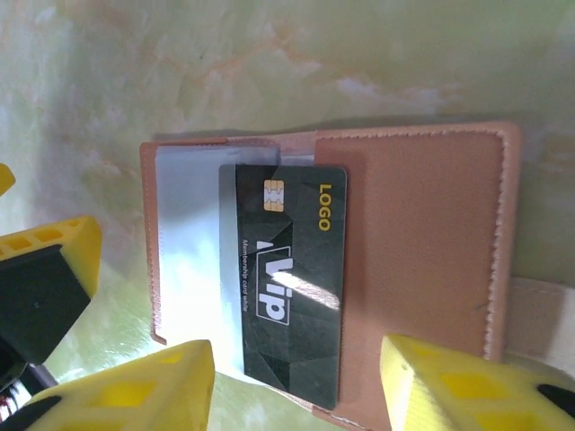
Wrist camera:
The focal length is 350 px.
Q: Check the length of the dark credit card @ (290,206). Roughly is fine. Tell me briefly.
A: around 9 centimeters
